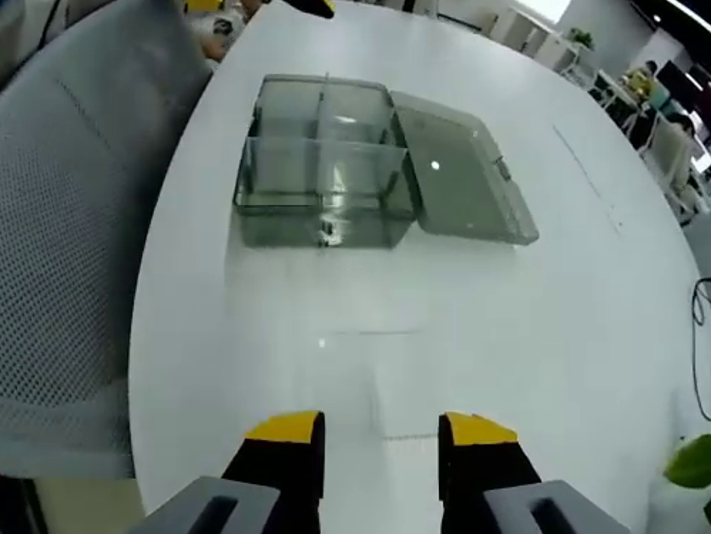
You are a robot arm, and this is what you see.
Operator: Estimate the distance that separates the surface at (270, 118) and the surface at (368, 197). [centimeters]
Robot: 13.4 centimeters
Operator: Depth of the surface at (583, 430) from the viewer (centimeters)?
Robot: 17.8 centimeters
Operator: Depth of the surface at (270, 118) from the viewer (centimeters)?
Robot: 26.4 centimeters
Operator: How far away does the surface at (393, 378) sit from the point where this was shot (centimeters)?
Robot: 17.8 centimeters
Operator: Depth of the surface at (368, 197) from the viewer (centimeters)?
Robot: 23.7 centimeters
